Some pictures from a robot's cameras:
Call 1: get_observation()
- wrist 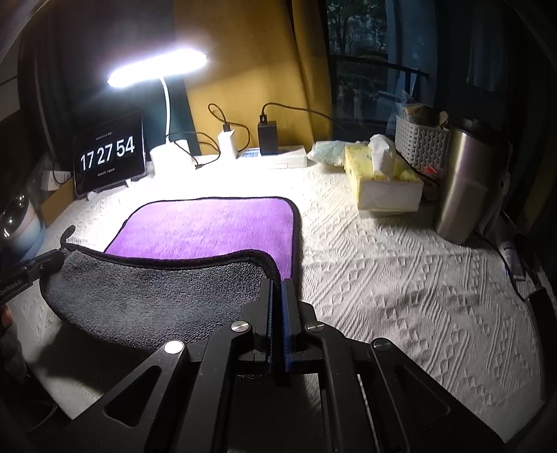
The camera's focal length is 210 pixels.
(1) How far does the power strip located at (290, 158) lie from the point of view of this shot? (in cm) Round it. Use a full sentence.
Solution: The distance between the lens and the power strip located at (290, 158) is 43 cm.
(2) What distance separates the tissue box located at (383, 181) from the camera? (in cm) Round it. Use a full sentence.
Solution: From the lens, the tissue box located at (383, 181) is about 24 cm away.
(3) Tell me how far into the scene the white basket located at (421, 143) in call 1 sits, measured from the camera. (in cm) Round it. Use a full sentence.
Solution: Looking through the camera, the white basket located at (421, 143) in call 1 is about 32 cm away.
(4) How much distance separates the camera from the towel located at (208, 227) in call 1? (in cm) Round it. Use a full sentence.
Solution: The z-distance from the camera to the towel located at (208, 227) in call 1 is 30 cm.
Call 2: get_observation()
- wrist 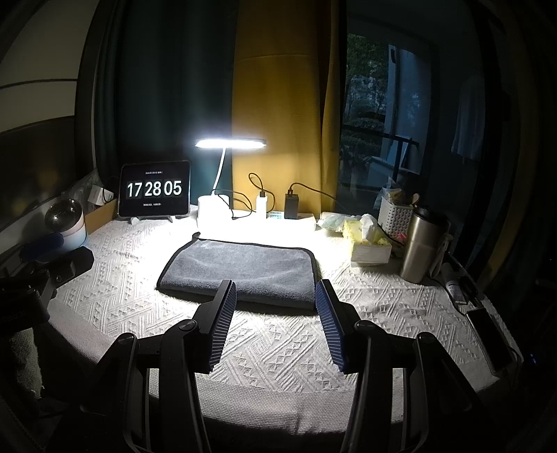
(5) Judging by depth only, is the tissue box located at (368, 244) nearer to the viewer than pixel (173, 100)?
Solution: yes
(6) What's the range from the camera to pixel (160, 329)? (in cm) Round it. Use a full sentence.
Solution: From the lens, pixel (160, 329) is about 28 cm away.
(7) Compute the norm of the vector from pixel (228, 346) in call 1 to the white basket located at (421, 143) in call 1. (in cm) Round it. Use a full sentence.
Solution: The real-world distance between pixel (228, 346) in call 1 and the white basket located at (421, 143) in call 1 is approximately 45 cm.
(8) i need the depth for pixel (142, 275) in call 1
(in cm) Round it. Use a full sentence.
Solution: Relative to the camera, pixel (142, 275) in call 1 sits at a depth of 17 cm.
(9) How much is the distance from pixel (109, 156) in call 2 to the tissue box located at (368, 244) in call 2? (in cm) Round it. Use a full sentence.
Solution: The vector from pixel (109, 156) in call 2 to the tissue box located at (368, 244) in call 2 has a length of 87 cm.
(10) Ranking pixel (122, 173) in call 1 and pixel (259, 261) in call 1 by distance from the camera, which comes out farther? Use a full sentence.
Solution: Depth comparison of pixel (122, 173) in call 1 and pixel (259, 261) in call 1: the farther is pixel (122, 173) in call 1.
